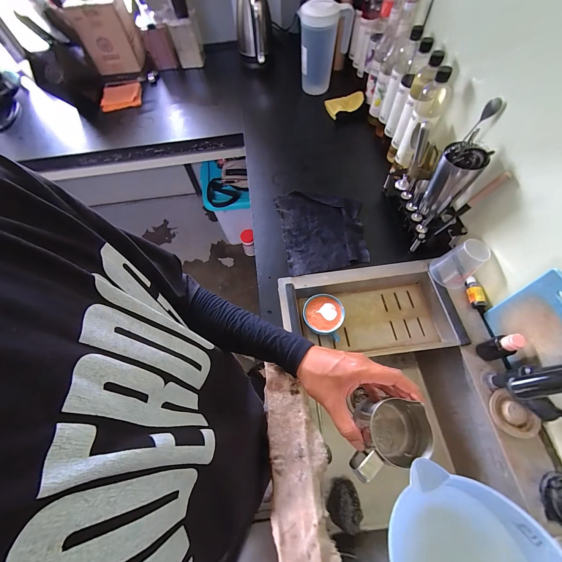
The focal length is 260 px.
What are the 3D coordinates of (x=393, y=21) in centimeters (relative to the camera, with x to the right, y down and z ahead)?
(32.0, -74.0, 74.1)

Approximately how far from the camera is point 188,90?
110.8 cm

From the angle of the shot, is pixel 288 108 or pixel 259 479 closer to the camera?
pixel 259 479

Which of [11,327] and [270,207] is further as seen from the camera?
[270,207]

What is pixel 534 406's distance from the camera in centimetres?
45.1

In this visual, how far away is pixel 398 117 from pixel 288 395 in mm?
823

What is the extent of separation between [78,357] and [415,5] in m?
1.029

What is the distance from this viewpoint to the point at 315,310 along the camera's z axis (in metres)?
0.621

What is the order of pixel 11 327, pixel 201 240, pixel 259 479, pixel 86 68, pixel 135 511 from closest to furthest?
pixel 11 327 → pixel 135 511 → pixel 259 479 → pixel 86 68 → pixel 201 240

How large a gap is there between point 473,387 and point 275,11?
4.824 ft

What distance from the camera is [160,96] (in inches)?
41.49

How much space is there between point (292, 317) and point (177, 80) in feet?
3.815

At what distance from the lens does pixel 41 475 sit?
0.452 feet

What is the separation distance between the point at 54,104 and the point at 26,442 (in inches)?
63.54

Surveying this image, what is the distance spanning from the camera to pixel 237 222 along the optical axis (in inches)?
63.89

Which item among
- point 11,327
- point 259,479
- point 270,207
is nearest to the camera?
point 11,327

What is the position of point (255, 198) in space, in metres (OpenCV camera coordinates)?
(-0.079, -0.253, 0.802)

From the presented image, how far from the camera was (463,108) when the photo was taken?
617 millimetres

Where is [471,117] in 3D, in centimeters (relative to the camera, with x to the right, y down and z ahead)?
(44.9, -38.4, 61.3)

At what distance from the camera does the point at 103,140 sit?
948 millimetres

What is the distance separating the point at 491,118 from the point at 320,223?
1.335 feet

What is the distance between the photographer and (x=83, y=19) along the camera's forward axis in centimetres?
89.7

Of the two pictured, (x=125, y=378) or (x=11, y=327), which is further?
(x=125, y=378)
